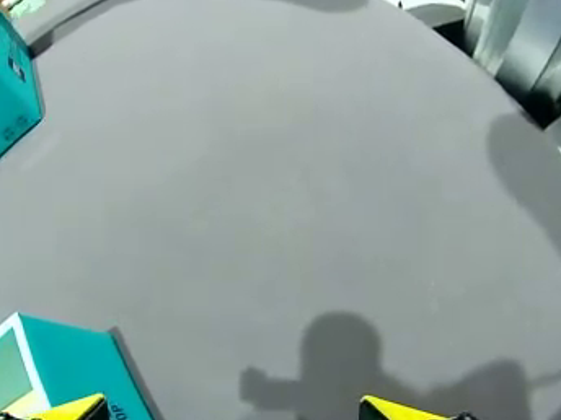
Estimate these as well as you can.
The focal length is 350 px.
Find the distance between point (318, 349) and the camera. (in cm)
29.6 centimetres
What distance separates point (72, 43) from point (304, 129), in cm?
54.4 centimetres
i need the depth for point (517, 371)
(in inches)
10.5 inches
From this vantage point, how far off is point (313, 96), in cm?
42.2 centimetres
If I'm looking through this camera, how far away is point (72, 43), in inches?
22.2 inches
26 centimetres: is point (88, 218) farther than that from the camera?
yes
